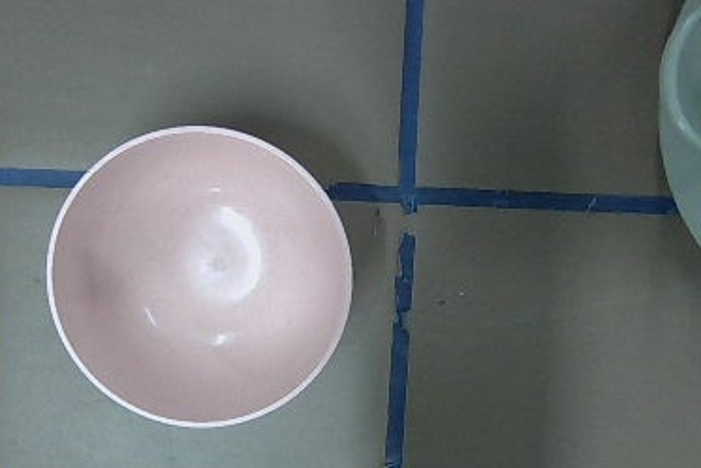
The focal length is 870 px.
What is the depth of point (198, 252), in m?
0.49
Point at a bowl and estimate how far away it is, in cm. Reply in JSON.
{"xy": [200, 265], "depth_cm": 48.8}
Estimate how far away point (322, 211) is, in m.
0.44
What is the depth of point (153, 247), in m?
0.48
